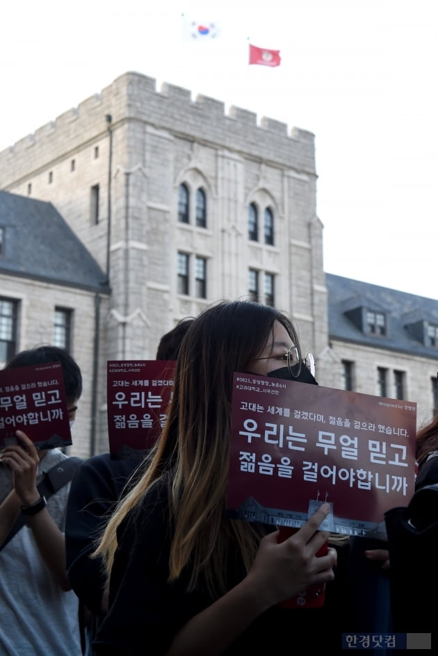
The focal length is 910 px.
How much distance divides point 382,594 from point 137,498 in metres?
0.69

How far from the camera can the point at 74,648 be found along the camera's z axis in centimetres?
403

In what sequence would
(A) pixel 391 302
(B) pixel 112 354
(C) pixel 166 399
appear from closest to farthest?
(C) pixel 166 399 < (B) pixel 112 354 < (A) pixel 391 302

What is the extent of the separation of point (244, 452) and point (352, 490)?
28cm

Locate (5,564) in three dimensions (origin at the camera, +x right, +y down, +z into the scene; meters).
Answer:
(-0.98, 1.08, 4.16)

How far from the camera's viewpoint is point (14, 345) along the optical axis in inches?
1074

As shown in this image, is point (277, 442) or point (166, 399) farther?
point (166, 399)

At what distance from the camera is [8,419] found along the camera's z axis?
4.16m

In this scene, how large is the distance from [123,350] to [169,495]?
85.2 ft

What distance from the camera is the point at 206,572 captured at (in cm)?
223

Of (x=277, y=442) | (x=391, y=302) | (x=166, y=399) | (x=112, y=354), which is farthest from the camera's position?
(x=391, y=302)

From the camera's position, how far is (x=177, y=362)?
8.59 ft

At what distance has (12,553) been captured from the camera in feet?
13.7

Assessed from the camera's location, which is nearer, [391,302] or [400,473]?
[400,473]

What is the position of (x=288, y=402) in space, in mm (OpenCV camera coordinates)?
(170, 184, 2246)

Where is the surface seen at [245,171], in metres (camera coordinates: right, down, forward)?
(0.98, -5.76, 33.50)

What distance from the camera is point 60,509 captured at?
4363mm

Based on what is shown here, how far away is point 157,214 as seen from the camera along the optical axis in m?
30.4

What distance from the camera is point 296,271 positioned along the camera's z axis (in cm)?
3400

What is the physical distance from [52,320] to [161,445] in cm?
2593

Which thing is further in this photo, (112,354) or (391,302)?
(391,302)

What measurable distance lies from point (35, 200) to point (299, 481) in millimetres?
31753

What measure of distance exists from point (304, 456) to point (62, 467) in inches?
97.2
